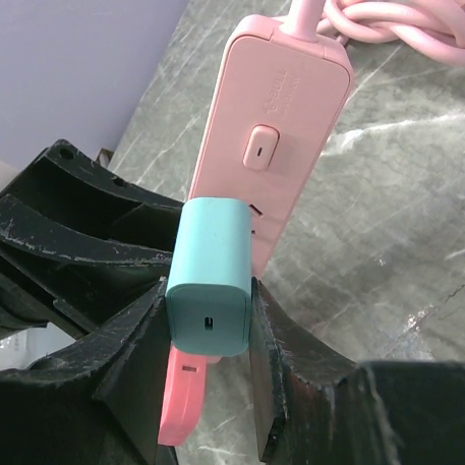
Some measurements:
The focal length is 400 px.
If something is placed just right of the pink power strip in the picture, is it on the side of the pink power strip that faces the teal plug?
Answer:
No.
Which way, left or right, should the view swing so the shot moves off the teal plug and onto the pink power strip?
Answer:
Right.
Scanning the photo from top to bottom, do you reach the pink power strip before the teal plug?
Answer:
Yes.
